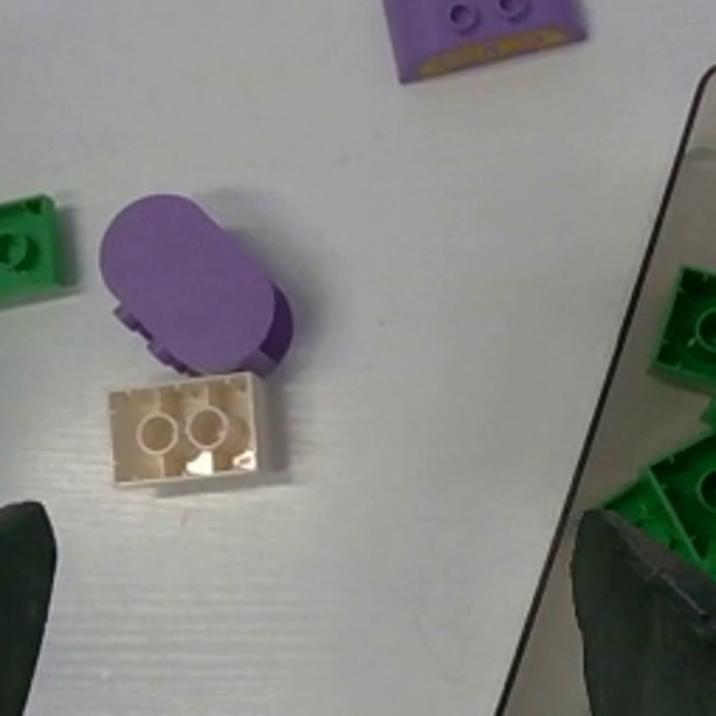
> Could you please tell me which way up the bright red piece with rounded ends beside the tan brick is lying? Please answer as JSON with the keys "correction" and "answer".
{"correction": "The piece with rounded ends beside the tan brick is purple, not bright red.", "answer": "It appears to be lying on its side, with its studs pointing toward the lower left."}
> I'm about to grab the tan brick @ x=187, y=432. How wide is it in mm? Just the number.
31
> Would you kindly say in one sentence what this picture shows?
It shows purple, tan and green toy building bricks on a pale surface, seen from between two dark gripper fingers.
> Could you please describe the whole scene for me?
Several toy building bricks lie on a pale surface, including a tan one lying with its hollow underside up, a purple piece with rounded ends, and another purple piece at the top edge. A green brick is at the left edge, and more green bricks sit on the right, beyond a dark slanting edge that looks like the rim of a container. Two dark gripper fingers show at the lower corners.
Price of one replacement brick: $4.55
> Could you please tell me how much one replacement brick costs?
One replacement brick costs $4.55.
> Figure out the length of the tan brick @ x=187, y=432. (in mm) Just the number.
47
